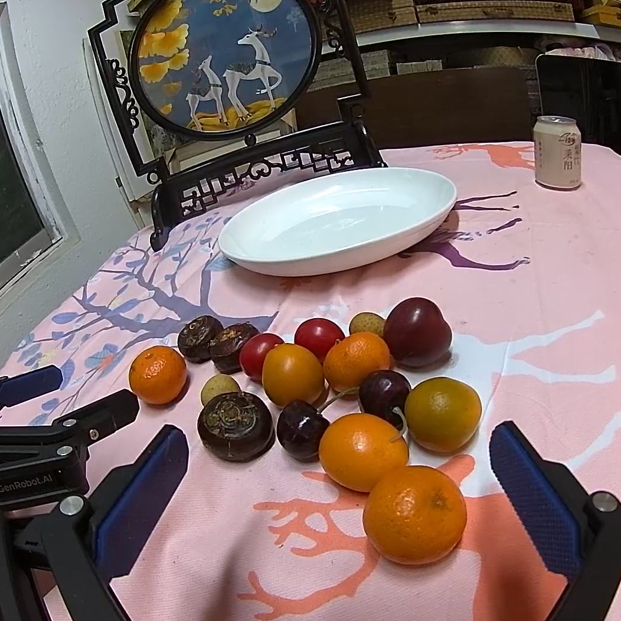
Prompt: What's the depth to the pale drink can in millimeters?
Response: Roughly 349 mm.

Prompt: What's the depth to the lone tangerine in millimeters?
Response: Roughly 223 mm.

Prompt: What's the depth to the plum in millimeters?
Response: Roughly 197 mm.

Prompt: What's the depth to the white oval dish in millimeters?
Response: Roughly 401 mm.

Prompt: how far is the lone tangerine at (157, 375) from the white oval dish at (340, 221) in real life
Report lengths in millimeters.
Response: Roughly 264 mm.

Prompt: Ignore everything else; how wide is the plum in millimeters?
Response: Roughly 36 mm.

